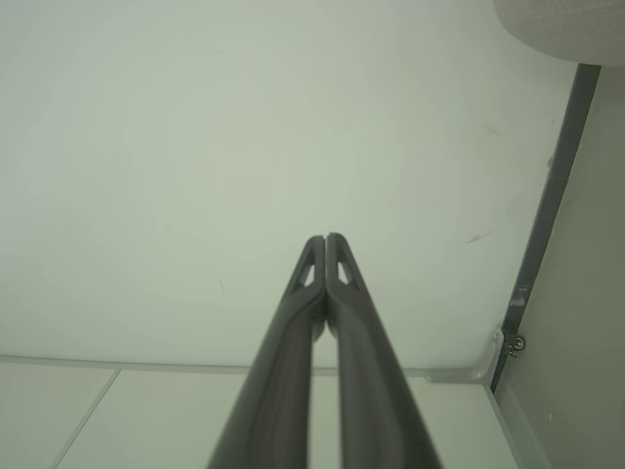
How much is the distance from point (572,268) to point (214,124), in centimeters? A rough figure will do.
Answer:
Approximately 86 centimeters.
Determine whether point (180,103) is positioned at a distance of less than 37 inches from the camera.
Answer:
yes
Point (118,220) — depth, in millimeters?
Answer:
Roughly 820 millimeters.
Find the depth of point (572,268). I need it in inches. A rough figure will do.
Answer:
Roughly 28 inches from the viewpoint.
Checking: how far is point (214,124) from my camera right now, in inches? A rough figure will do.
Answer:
Looks like 28 inches.
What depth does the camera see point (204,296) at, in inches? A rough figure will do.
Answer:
It's roughly 37 inches from the lens.
